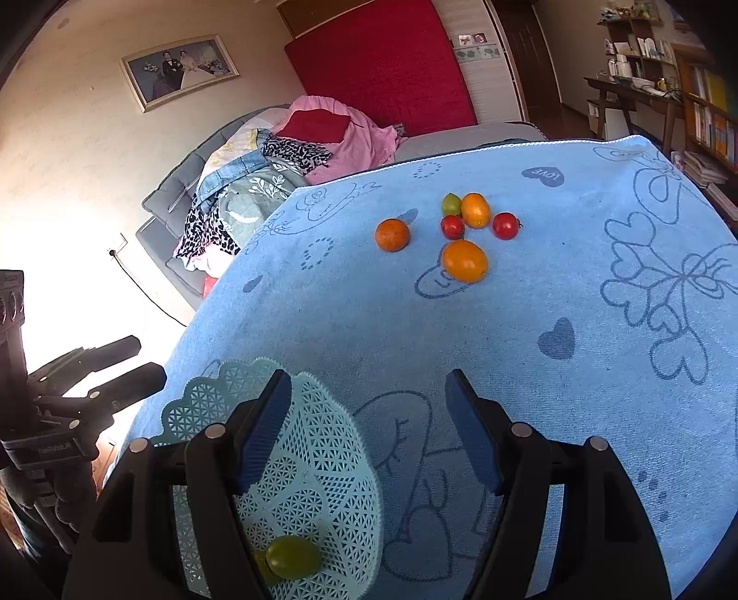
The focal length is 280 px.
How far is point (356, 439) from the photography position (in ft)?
0.46

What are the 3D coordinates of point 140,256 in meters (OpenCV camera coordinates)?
(-1.429, -0.295, 1.368)

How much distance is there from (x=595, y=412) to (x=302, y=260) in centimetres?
37.2

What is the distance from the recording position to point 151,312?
57.47 inches

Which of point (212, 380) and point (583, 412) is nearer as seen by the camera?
point (583, 412)

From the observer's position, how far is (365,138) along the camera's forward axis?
1659 mm

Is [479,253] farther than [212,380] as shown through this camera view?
Yes

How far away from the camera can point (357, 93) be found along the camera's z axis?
2.54 metres

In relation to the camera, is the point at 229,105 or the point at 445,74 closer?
the point at 229,105

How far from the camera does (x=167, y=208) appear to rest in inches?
51.81

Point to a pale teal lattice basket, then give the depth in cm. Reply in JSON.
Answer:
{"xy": [323, 461], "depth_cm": 17.5}

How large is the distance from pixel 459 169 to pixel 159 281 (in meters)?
1.85

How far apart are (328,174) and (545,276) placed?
1.21m

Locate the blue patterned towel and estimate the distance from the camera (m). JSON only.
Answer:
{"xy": [599, 369], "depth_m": 0.143}

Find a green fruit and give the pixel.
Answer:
(293, 555)

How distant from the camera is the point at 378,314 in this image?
264 millimetres

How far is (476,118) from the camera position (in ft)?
7.78

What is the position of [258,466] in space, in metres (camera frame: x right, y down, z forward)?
(-0.034, 0.051, 0.074)

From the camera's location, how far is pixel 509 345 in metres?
0.19

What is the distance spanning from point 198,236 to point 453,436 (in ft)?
5.12
